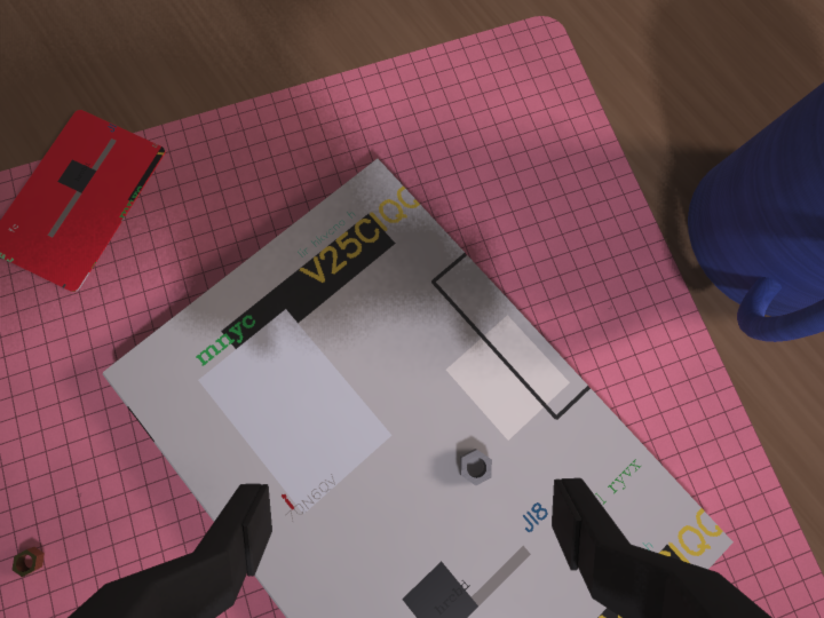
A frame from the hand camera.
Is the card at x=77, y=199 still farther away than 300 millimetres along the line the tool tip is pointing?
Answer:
no
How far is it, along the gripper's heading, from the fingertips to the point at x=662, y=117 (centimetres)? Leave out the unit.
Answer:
16.0
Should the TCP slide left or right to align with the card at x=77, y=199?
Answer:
left
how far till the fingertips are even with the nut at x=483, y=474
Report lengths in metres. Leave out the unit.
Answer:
0.064
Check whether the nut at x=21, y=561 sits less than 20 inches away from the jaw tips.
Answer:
yes
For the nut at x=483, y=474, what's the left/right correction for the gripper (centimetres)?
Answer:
right: 3.1
